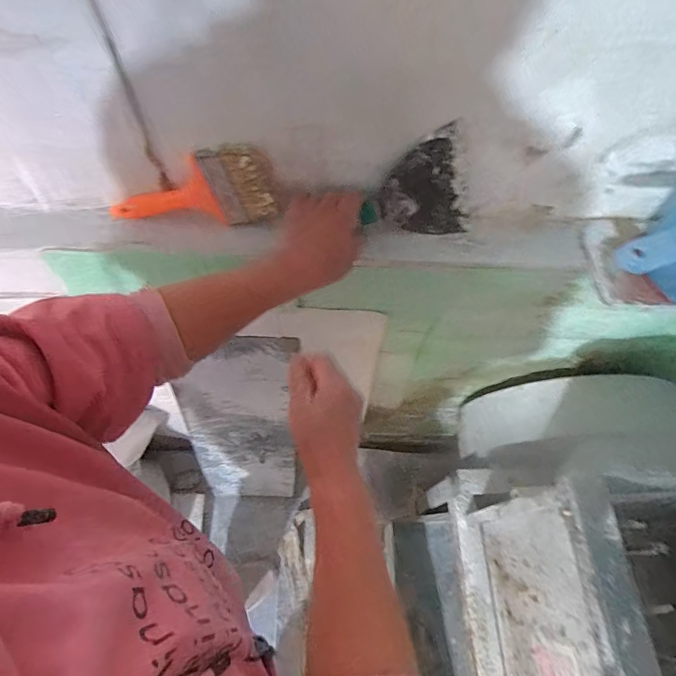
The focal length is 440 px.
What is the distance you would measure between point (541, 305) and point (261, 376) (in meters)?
0.47

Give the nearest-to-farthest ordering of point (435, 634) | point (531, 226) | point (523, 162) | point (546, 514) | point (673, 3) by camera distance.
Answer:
point (673, 3), point (523, 162), point (531, 226), point (546, 514), point (435, 634)

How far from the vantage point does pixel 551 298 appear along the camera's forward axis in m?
0.59

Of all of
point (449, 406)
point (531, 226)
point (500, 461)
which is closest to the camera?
point (531, 226)

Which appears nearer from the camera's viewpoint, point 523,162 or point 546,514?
point 523,162

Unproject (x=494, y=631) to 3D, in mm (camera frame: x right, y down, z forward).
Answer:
(302, 568, 844)

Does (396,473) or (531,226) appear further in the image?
(396,473)

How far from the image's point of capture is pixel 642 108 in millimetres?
425

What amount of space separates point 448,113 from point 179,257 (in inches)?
13.16

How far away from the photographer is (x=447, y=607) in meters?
1.21

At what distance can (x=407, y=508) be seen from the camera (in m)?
1.31

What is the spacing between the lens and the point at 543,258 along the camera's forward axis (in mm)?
534

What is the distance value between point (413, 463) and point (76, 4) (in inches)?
51.97

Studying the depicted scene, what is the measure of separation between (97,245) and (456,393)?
2.305 ft

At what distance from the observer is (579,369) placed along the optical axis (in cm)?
78.3

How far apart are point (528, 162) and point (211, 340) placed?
39.1 centimetres

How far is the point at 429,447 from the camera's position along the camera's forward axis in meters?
1.37

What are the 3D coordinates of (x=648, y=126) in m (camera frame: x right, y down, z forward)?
(0.314, -0.214, 0.441)

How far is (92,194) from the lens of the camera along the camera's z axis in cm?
50.3

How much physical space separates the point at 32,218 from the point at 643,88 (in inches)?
25.74

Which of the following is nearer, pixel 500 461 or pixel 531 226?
pixel 531 226

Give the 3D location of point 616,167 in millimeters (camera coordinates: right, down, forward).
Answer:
(308, -189, 484)

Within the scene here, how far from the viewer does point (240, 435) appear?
0.96 m
